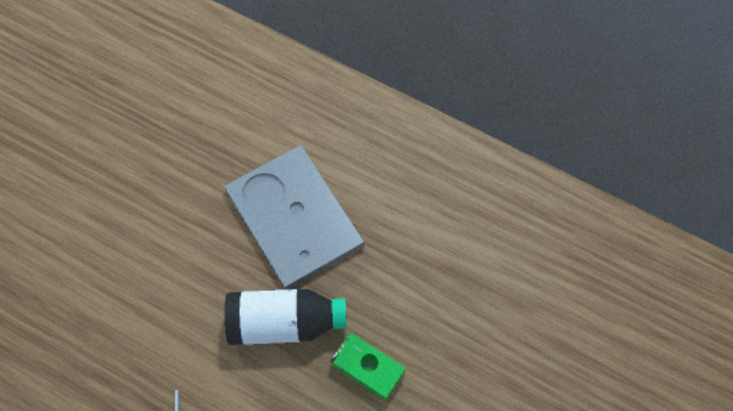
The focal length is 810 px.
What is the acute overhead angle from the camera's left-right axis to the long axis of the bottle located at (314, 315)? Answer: 3°
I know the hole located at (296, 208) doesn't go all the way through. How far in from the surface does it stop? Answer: 5 mm
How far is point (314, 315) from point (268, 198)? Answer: 155 mm
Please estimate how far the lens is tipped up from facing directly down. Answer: 23°
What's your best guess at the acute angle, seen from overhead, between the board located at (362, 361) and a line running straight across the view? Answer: 34°
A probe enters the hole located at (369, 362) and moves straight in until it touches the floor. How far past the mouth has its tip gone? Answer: 17 mm
